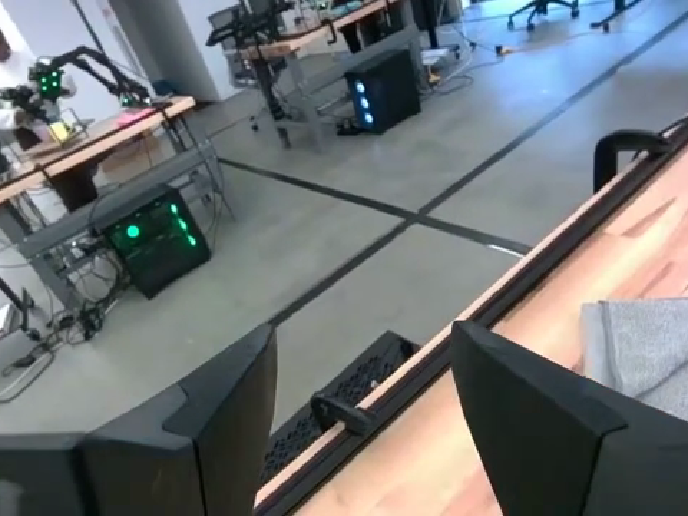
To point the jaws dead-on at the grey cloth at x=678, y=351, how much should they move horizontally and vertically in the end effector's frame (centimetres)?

right by 31.0; down by 16.0

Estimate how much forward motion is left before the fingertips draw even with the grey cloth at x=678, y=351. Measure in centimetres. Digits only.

26.3

